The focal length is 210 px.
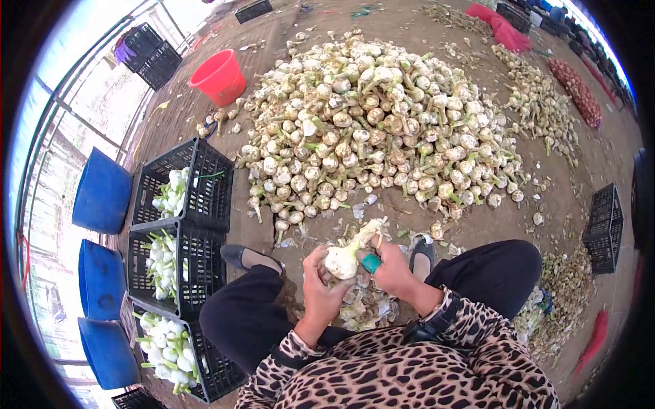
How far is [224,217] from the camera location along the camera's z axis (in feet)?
2.204

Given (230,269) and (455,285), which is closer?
(455,285)

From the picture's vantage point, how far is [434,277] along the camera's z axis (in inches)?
19.65

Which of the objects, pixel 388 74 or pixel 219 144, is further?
pixel 219 144

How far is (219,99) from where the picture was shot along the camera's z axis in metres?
0.825

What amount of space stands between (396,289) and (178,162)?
82.6 centimetres

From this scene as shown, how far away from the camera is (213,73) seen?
716mm

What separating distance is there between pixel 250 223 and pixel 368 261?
1.659ft

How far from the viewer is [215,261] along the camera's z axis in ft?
2.028

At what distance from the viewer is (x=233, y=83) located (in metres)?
0.789

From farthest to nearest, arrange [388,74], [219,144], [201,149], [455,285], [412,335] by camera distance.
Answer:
1. [219,144]
2. [201,149]
3. [388,74]
4. [455,285]
5. [412,335]

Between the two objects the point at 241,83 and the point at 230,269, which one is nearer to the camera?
the point at 230,269

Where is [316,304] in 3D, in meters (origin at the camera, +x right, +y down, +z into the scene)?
(-0.020, 0.159, 0.298)

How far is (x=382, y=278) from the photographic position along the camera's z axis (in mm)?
294

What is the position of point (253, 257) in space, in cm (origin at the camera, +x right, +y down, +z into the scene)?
(-23.5, 17.1, 60.2)

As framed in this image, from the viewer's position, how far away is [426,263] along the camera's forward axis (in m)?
0.612

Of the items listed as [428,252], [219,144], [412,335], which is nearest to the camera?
[412,335]

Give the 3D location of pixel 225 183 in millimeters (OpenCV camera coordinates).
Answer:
(-389, -67, 716)

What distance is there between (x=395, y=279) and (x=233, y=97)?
100.5 centimetres

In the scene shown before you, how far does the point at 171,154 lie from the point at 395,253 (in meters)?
0.791

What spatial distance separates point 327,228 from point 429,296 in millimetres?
497

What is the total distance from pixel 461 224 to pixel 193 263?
2.970 feet

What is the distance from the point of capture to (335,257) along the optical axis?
311mm
